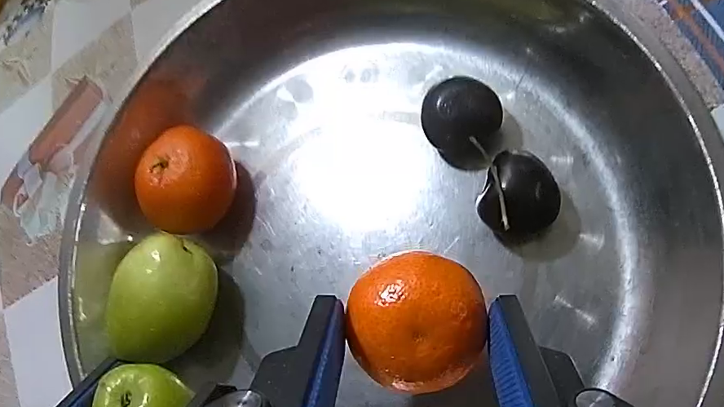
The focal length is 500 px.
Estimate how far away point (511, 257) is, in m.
0.163
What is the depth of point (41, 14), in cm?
25.8
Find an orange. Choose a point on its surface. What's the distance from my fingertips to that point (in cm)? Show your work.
Where the fingertips would meet: at (415, 319), depth ~ 12.9 cm
Orange: at (415, 314), depth ~ 11.5 cm
Forward = object depth - fingertip depth = 11.5 - 12.9 = -1.4 cm
Right of the fingertips ~ 0.0 cm
Down from the fingertips ~ -0.5 cm
Distance = sqrt(forward**2 + right**2 + down**2) = sqrt((-1.4)**2 + 0.0**2 + (-0.5)**2) = 1.5 cm
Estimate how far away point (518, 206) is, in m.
0.148
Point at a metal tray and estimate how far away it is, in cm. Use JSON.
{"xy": [311, 64], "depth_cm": 19.7}
